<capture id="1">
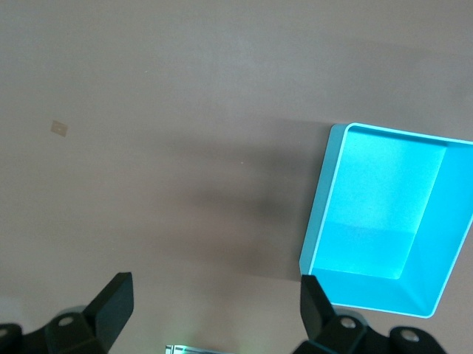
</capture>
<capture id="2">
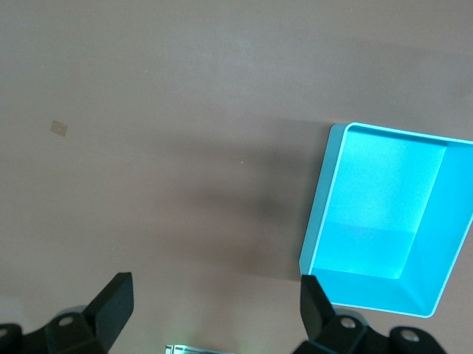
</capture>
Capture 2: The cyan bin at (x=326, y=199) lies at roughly 0.470 m from the camera.
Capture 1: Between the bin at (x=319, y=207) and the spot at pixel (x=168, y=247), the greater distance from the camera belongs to the spot at pixel (x=168, y=247).
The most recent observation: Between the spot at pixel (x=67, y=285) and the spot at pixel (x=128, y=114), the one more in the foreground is the spot at pixel (x=128, y=114).
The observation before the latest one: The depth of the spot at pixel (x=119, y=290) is 0.133 m.
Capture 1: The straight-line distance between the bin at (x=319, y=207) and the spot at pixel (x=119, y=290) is 0.428 m.
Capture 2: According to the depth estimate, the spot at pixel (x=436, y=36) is 0.481 m from the camera.
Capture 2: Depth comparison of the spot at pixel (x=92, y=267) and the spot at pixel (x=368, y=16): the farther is the spot at pixel (x=92, y=267).
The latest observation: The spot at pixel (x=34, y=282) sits 0.625 m from the camera.
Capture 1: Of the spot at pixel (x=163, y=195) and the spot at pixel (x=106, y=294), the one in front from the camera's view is the spot at pixel (x=106, y=294).
